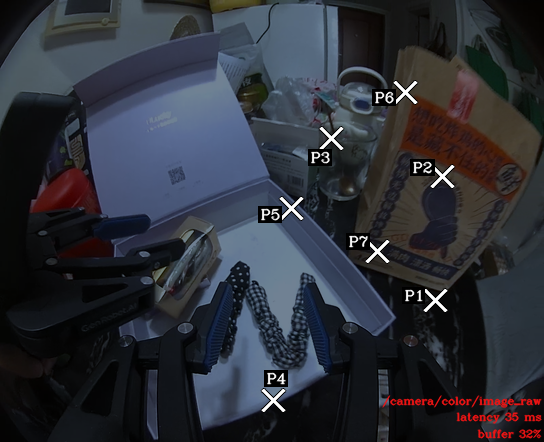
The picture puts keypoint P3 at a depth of 12 inches.
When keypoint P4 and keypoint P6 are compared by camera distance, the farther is keypoint P4.
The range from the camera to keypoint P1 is 8 inches.
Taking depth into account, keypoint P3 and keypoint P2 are 8 inches apart.
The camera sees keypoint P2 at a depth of 5 inches.
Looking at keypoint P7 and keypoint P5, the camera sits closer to keypoint P7.
